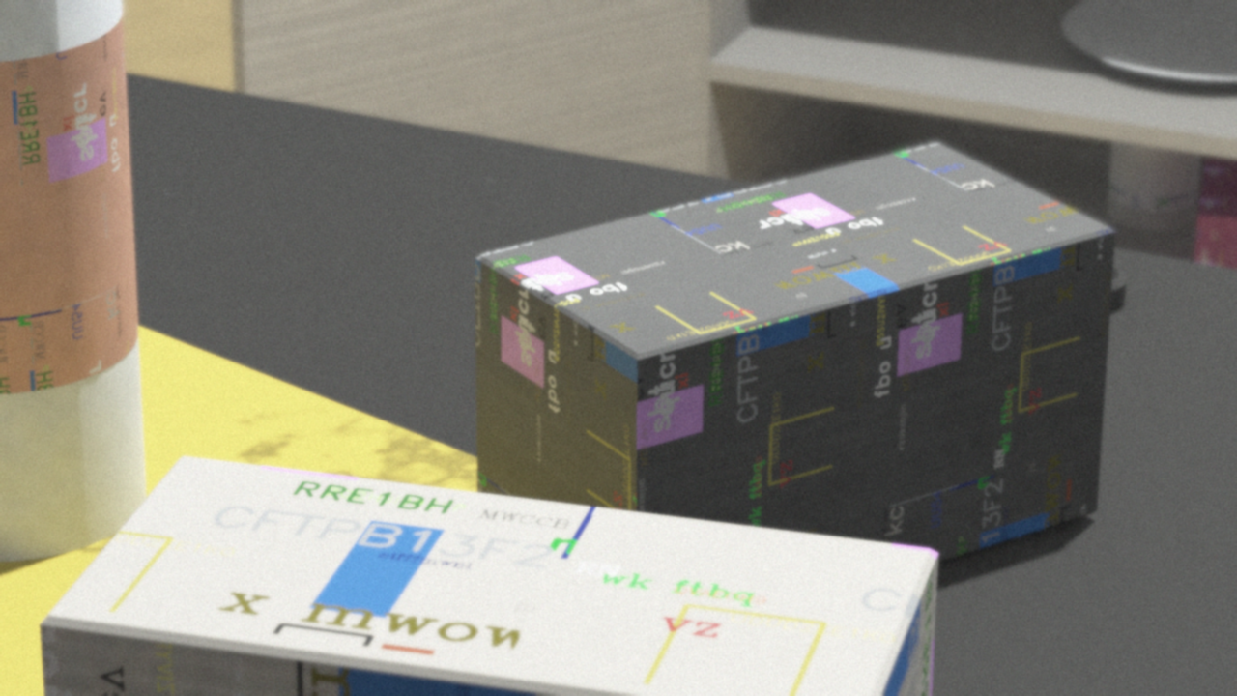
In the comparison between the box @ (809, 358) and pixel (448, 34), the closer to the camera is the box @ (809, 358).
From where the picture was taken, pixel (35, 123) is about 30.7 inches away.
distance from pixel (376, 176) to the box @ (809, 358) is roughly 11.0 inches
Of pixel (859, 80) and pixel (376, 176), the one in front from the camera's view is pixel (376, 176).
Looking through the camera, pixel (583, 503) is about 30.8 inches away.
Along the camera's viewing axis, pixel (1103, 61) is 98.7 inches out.
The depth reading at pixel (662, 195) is 40.1 inches.
